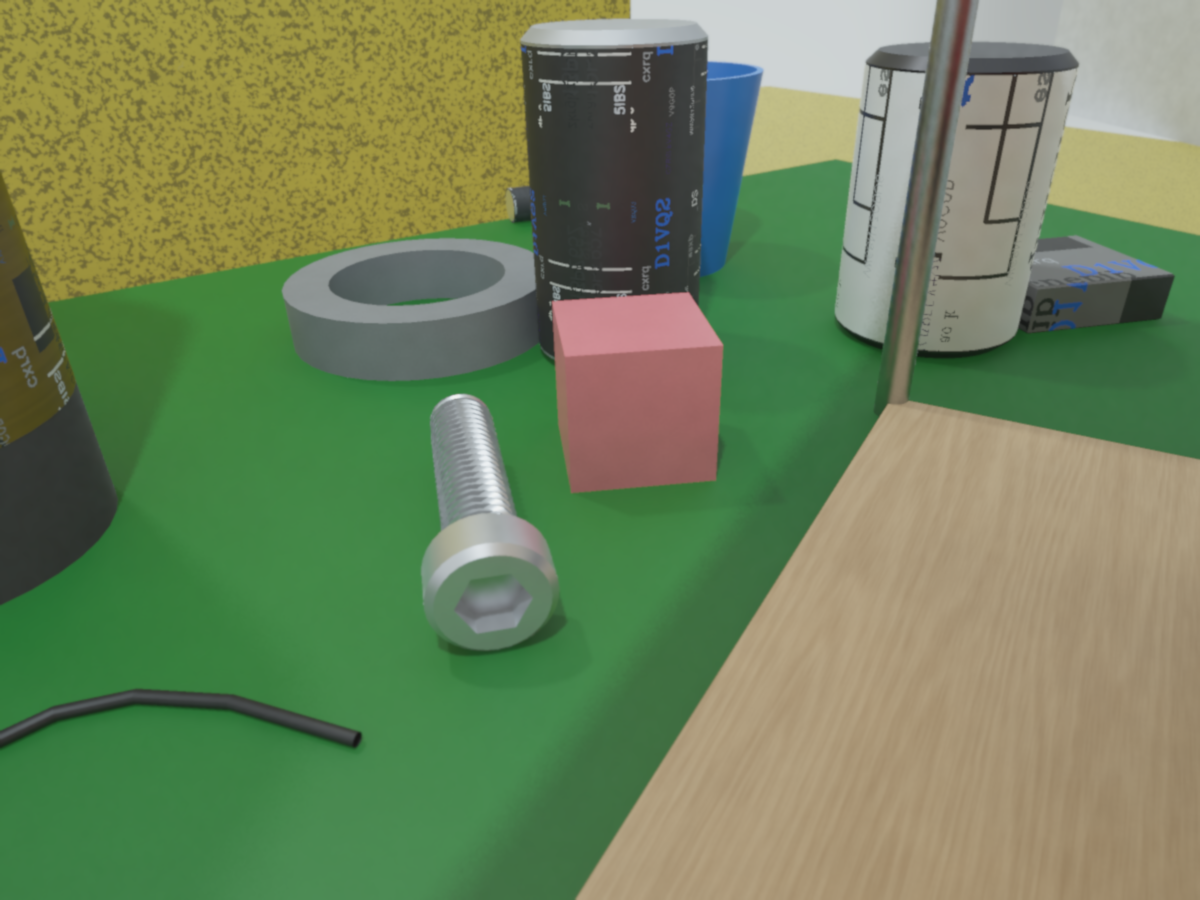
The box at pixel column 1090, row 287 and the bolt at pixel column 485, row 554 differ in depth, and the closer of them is the bolt.
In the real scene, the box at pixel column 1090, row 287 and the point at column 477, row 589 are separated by 30 cm, point to point.
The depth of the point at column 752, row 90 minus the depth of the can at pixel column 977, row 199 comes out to 9 cm.
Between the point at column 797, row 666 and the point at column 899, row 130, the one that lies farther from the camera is the point at column 899, row 130.
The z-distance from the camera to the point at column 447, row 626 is 19 cm.
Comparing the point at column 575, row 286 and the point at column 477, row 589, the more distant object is the point at column 575, row 286.
